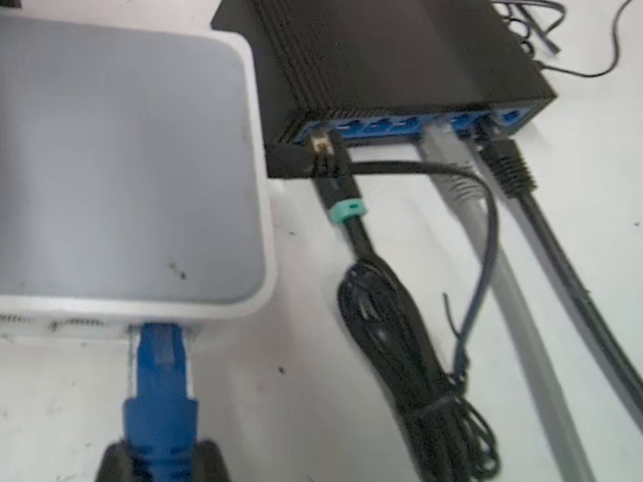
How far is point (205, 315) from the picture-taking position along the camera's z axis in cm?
9.8

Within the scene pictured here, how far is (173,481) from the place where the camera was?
9.4cm

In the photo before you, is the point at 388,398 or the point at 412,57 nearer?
the point at 388,398

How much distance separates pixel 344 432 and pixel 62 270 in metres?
0.112

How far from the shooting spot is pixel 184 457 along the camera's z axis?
0.316 feet

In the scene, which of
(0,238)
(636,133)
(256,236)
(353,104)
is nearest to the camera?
(0,238)

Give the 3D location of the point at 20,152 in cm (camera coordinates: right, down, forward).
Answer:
(-5.8, -1.5, 9.4)

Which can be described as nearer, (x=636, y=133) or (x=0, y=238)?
(x=0, y=238)

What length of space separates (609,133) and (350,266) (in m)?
0.205

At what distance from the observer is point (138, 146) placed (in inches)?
4.13

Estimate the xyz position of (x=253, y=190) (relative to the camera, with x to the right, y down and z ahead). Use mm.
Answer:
(-14, -10, 112)

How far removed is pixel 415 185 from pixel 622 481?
0.111 m

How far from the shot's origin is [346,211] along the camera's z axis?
0.199 metres

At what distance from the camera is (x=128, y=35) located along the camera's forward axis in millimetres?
115

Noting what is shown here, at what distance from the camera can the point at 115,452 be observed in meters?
0.088

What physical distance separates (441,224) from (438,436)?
8.4cm

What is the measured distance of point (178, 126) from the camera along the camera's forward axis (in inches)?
4.36

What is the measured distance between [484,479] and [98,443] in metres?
0.114

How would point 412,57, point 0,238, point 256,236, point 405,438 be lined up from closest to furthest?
point 0,238 → point 256,236 → point 405,438 → point 412,57

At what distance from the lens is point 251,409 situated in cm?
16.6

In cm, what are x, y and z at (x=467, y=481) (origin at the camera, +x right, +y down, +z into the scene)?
(3.7, 6.3, 18.5)

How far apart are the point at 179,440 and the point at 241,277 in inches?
1.13

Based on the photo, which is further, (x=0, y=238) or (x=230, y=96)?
(x=230, y=96)
